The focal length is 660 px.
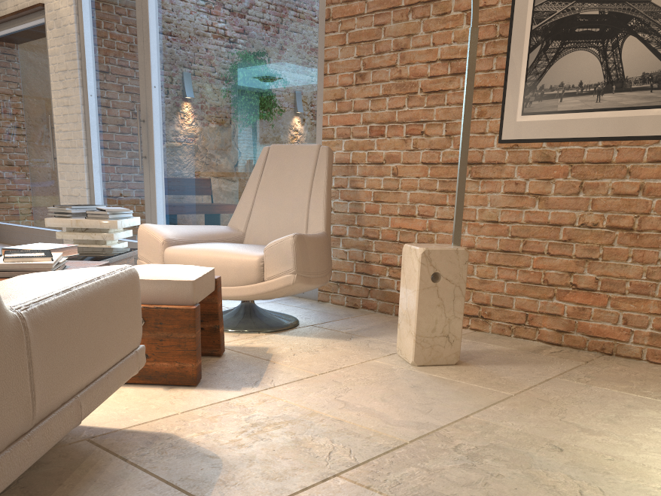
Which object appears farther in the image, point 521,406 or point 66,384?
point 521,406

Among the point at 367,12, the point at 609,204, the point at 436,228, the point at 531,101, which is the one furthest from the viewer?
the point at 367,12

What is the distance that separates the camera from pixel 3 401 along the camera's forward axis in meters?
1.15

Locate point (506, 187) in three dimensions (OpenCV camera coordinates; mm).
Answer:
(902, -297, 3517)

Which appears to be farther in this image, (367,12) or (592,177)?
(367,12)

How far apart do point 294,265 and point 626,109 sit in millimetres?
1630

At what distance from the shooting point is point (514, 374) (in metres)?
2.79

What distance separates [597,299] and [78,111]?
4.98 m

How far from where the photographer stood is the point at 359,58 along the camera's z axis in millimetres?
4123

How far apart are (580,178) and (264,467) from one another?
2242 mm

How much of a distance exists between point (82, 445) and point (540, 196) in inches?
98.0

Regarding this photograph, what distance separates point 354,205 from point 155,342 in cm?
201

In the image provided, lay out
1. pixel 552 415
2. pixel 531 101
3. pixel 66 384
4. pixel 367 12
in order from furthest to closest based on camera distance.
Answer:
pixel 367 12 → pixel 531 101 → pixel 552 415 → pixel 66 384

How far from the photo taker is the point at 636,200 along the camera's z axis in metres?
3.10

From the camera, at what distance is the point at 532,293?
3427 mm

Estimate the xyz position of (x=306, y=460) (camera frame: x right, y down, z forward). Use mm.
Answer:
(-69, 602, 1806)

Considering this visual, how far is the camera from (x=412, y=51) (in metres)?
3.87

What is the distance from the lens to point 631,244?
3109 mm

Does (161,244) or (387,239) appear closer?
(161,244)

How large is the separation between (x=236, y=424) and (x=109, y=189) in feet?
15.3

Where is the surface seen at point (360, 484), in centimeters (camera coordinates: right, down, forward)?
(8, 62, 166)

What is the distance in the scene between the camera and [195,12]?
525 cm

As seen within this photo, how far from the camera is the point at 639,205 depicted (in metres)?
3.09
